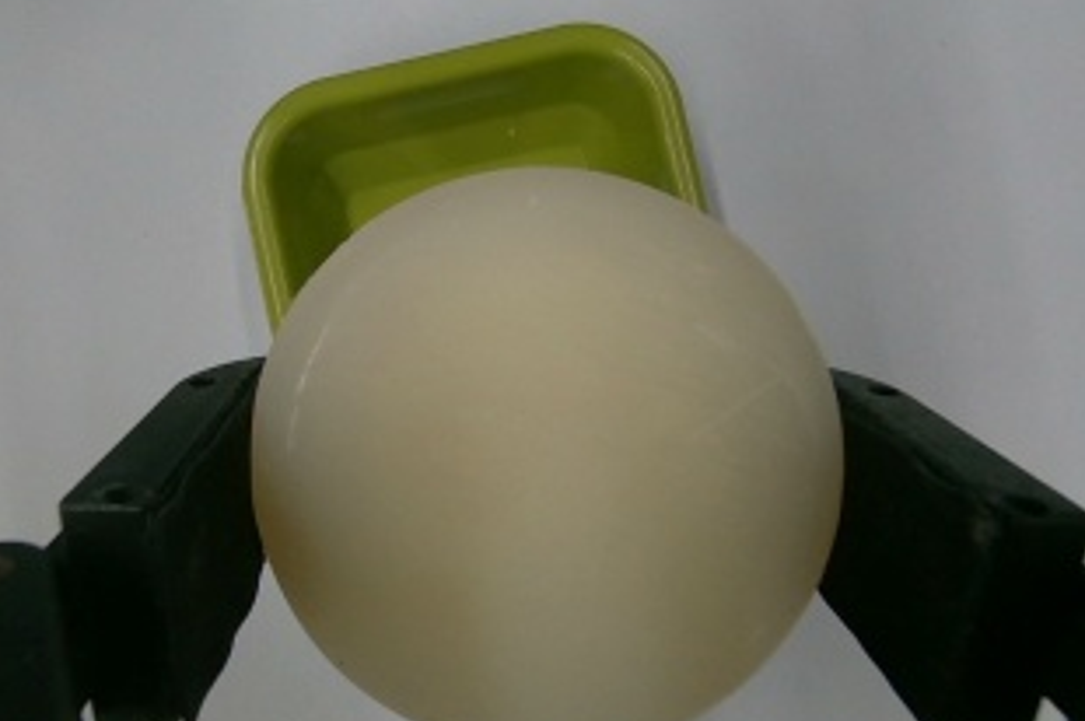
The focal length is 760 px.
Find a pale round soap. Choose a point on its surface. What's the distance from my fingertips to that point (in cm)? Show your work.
Where the fingertips would meet: pixel (513, 393), depth ≈ 11.2 cm
Pale round soap: pixel (551, 432), depth ≈ 7.4 cm
Ahead = object depth − fingertip depth = 7.4 − 11.2 = -3.8 cm
Right of the fingertips ≈ 0.1 cm
Down from the fingertips ≈ 0.1 cm
Distance = √(ahead² + right² + down²) = √((-3.8)² + 0.1² + 0.1²) = 3.8 cm
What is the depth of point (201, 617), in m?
0.072
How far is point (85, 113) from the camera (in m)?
0.198
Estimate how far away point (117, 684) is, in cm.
6.7
